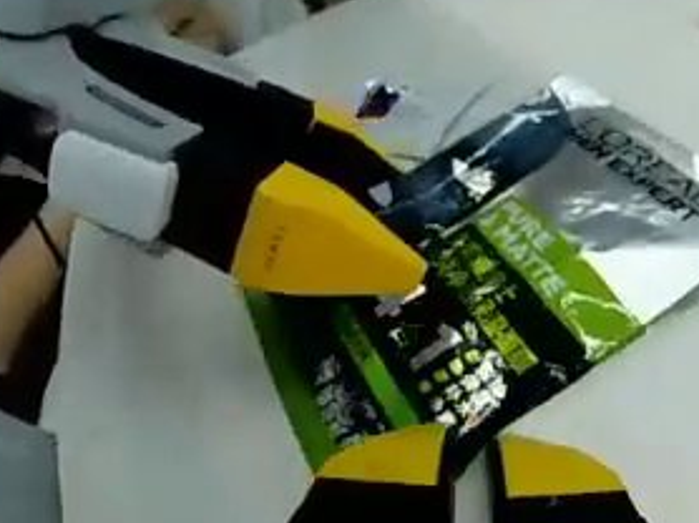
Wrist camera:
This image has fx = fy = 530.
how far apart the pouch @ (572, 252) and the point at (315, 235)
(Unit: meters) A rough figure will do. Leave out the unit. 0.07
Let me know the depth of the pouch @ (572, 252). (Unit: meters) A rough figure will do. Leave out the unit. 0.14
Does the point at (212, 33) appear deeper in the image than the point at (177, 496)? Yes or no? Yes
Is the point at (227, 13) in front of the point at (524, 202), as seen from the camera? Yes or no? No
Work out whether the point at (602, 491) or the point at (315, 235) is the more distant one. point at (315, 235)
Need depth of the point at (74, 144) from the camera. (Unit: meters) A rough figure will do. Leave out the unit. 0.11
